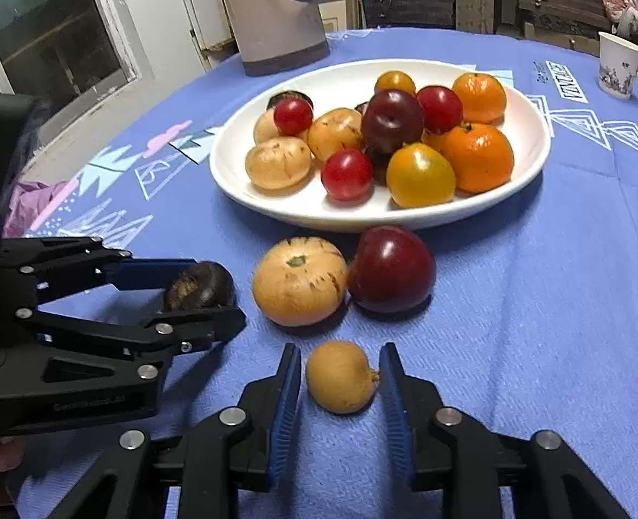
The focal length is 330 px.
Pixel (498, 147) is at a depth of 0.159 meters.
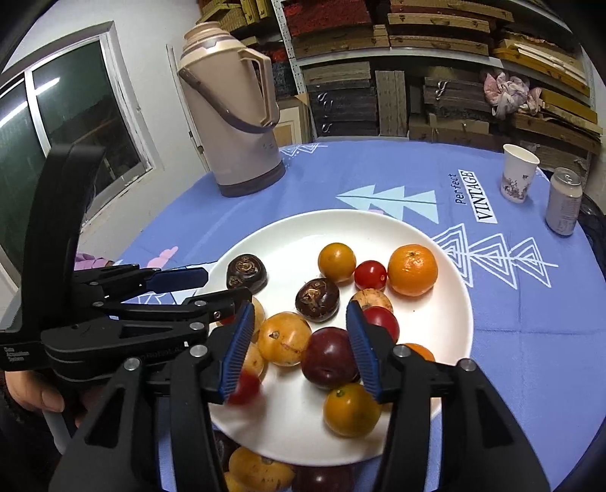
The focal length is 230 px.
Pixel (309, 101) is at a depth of 1.183 meters.
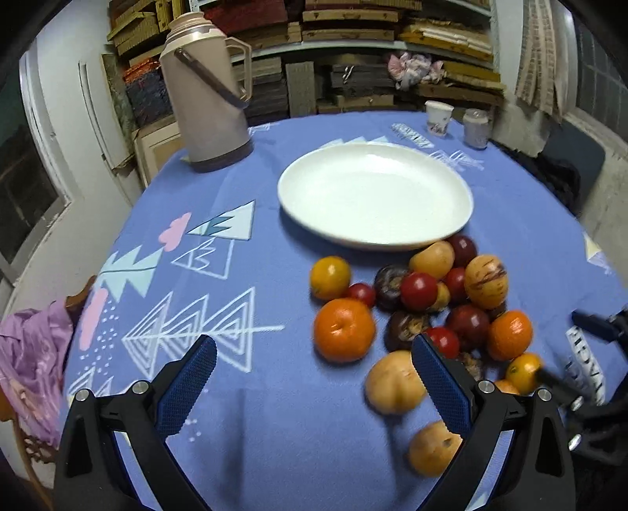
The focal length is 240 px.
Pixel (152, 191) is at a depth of 0.438 meters.
